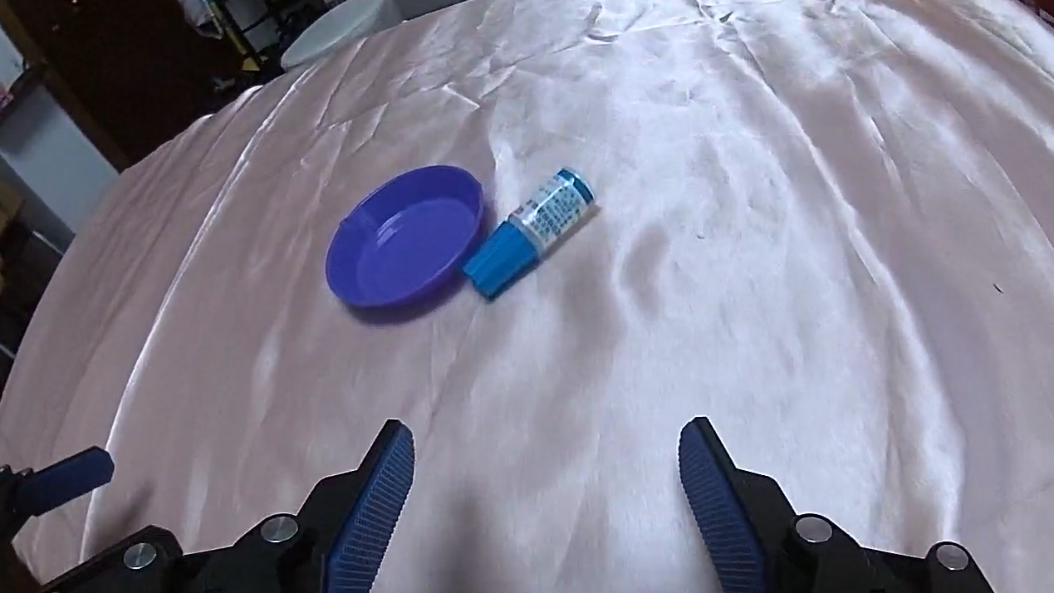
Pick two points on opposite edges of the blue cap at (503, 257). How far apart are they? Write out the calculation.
True size ≈ 2.6 cm
Edges: (475, 286), (525, 236)
Size in pixels = √((525 - 475)² + (286 - 236)²) = 71 px
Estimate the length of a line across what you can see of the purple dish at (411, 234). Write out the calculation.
True size ≈ 7.7 cm
Edges: (332, 291), (481, 188)
Size in pixels = √((481 - 332)² + (291 - 188)²) = 181 px
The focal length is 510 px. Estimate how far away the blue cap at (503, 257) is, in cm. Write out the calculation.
Distance from the camera = focal length · true size / size in pixels = 510 · 2.6 / 71 = 18.7 cm
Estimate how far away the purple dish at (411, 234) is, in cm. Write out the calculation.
Distance from the camera = focal length · true size / size in pixels = 510 · 7.7 / 181 = 21.7 cm
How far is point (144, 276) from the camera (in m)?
0.317
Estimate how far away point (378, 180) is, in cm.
26.4
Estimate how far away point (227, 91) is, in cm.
186.6
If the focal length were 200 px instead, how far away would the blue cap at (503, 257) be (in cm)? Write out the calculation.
Distance from the camera = focal length · true size / size in pixels = 200 · 2.6 / 71 = 7.3 cm
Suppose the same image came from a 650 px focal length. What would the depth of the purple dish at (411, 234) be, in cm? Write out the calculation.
Distance from the camera = focal length · true size / size in pixels = 650 · 7.7 / 181 = 27.7 cm
